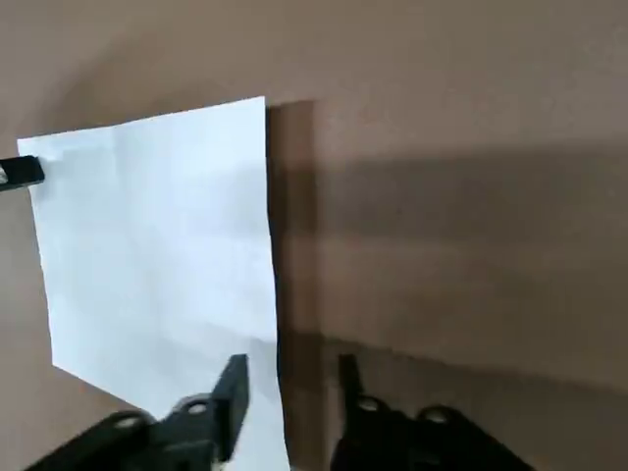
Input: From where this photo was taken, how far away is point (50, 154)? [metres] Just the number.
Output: 0.295
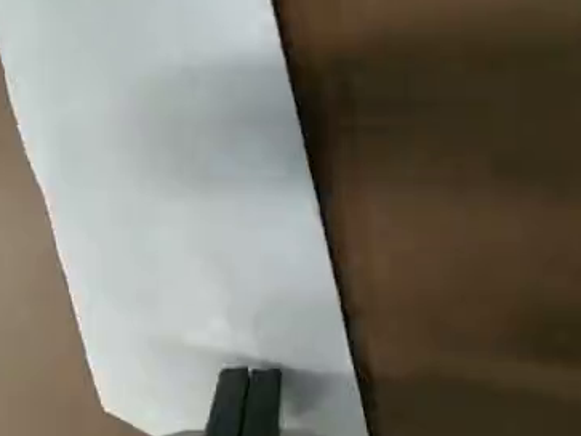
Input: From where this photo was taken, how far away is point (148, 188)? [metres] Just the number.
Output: 0.182
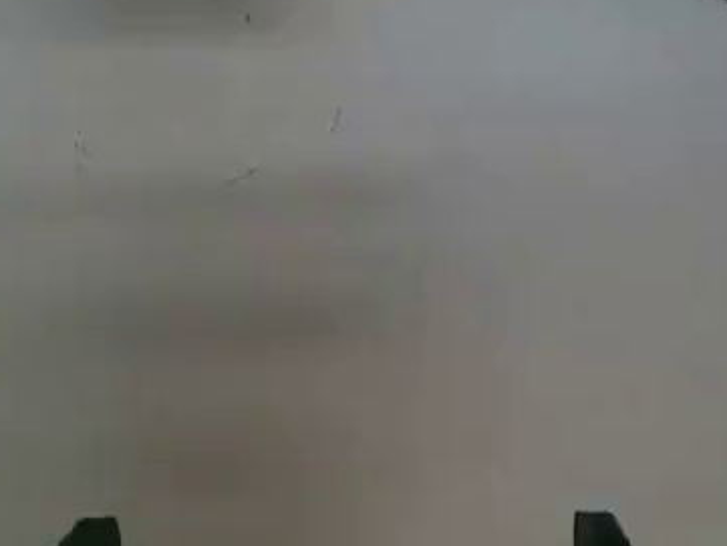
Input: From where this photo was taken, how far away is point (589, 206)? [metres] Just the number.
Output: 0.585
